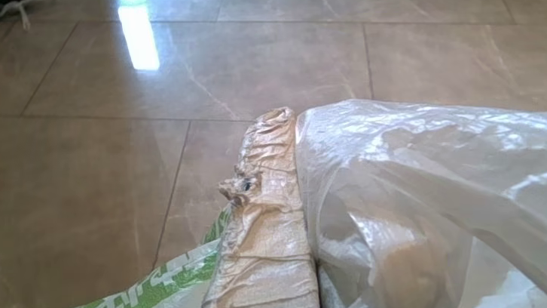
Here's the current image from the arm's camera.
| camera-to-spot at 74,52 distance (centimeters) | 128.6 |
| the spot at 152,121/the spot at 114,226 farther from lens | spot at 152,121 |
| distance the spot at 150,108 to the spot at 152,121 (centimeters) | 4.5 |
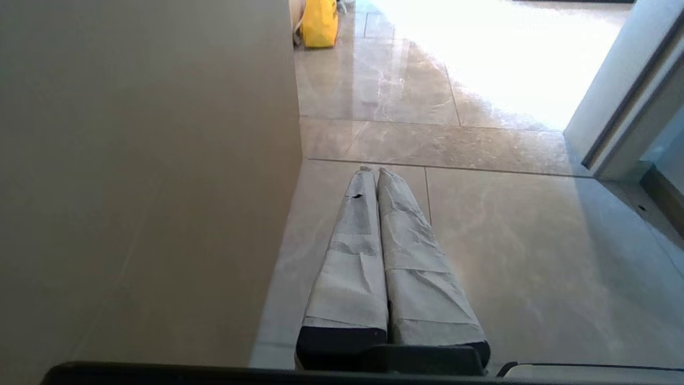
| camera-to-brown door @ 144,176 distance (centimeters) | 32.8 |
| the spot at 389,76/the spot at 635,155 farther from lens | spot at 389,76 |
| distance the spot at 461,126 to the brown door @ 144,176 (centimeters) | 119.5 |
